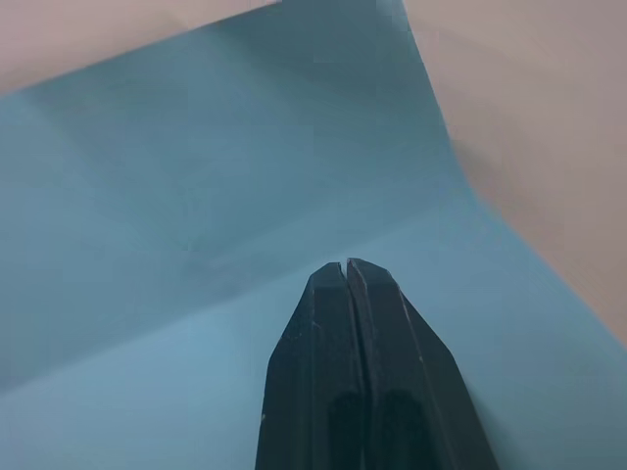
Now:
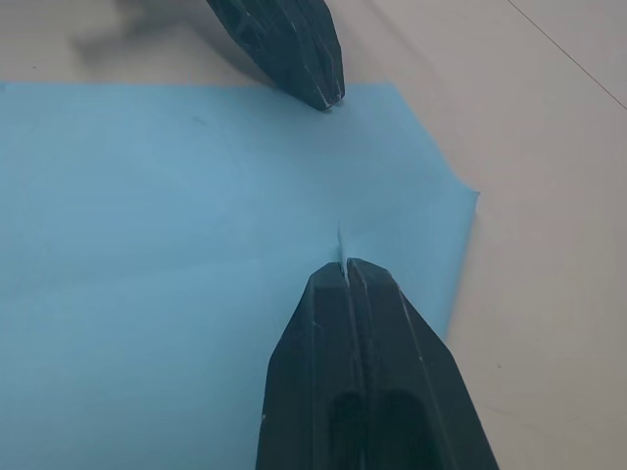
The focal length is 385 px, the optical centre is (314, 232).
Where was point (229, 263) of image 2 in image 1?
[252, 305]
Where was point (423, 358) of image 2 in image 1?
on the gripper
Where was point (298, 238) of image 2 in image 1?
[308, 259]
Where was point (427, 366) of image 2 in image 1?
on the gripper
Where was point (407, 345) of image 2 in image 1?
on the gripper
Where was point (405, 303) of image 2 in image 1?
on the gripper
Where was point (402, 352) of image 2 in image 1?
on the gripper
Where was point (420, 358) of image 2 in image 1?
on the gripper
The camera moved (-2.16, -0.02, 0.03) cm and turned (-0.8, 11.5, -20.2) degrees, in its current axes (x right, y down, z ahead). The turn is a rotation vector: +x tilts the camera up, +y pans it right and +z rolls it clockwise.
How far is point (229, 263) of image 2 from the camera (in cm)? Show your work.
Same point in image 1: (252, 305)
Lens distortion: small
Corrected for the turn = (252, 305) rotated by (0.8, -11.5, 20.2) degrees = (148, 262)
Shift in x = 148 − 229 = -81 px
Pixels from centre = 148 − 314 = -166 px
Depth = (focal length × move right − pixels from centre × move ahead) / shift = (385 × (-2.16) − (-166) × 0.03) / (-81) = (-831.6 − (-4.98)) / (-81) = -826.62 / (-81) = 10.2 cm
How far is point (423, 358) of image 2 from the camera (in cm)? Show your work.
Same point in image 1: it moves with the camera, so can't triangulate
Depth by eye ≈ 6.3 cm
